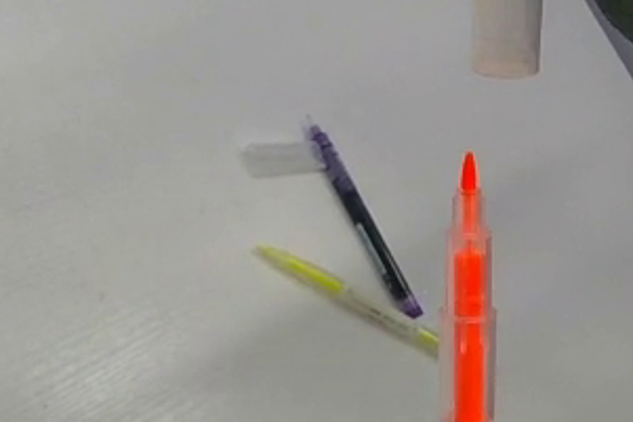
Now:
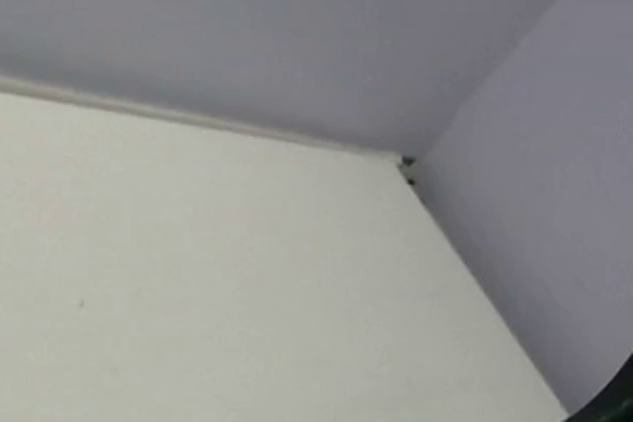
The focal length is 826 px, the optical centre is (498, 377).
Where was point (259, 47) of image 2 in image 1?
out of view
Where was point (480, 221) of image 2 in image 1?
out of view
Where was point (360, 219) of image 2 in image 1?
out of view
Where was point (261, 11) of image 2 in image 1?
out of view
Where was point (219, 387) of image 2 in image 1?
out of view
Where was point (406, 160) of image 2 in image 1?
out of view
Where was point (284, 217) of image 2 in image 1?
out of view
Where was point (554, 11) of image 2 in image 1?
out of view
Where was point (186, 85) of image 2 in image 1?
out of view
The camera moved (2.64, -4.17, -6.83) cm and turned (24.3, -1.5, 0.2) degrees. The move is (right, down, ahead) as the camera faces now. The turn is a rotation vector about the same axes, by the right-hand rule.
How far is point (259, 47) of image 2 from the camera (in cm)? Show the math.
Same point in image 1: out of view, so can't triangulate
Depth by eye ≈ 70.1 cm
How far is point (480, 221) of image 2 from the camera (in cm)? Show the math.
Same point in image 1: out of view, so can't triangulate
Depth by eye ≈ 94.5 cm
